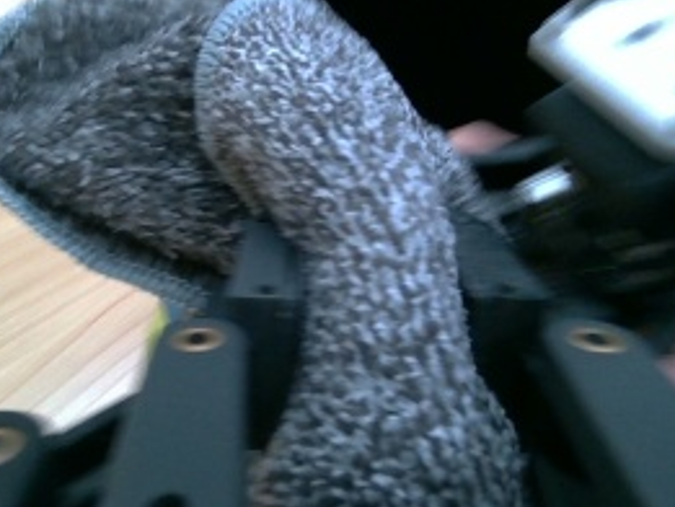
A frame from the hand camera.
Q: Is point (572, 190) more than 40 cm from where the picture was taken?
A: no
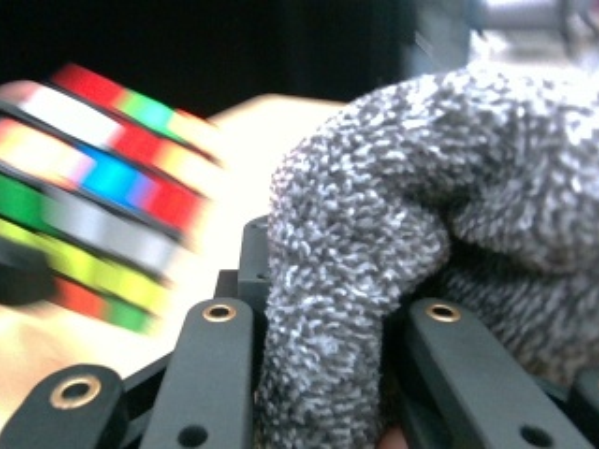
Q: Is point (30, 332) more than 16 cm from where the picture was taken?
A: yes
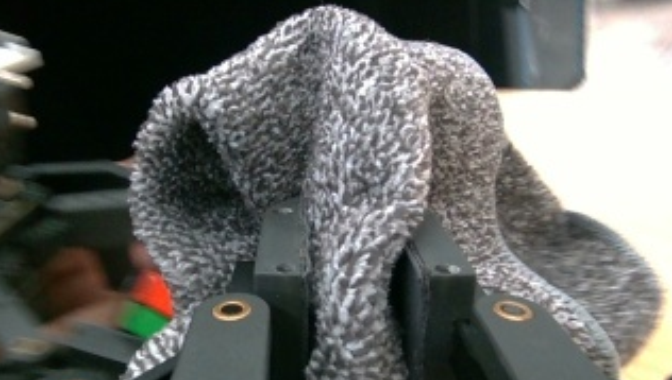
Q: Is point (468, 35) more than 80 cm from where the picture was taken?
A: yes
